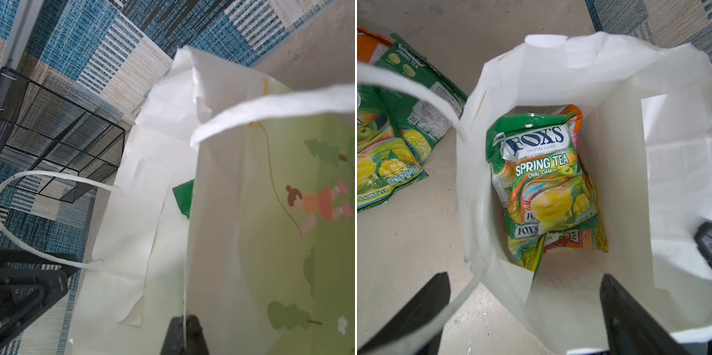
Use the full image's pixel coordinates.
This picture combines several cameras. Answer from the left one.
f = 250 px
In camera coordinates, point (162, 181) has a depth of 26 centimetres.
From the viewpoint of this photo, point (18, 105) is 55 centimetres away.
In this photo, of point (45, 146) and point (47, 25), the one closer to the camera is point (47, 25).
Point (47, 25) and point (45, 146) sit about 41 centimetres from each other.
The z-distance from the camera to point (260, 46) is 55 centimetres.
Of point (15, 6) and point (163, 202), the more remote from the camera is point (15, 6).
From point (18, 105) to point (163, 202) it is 47 centimetres.
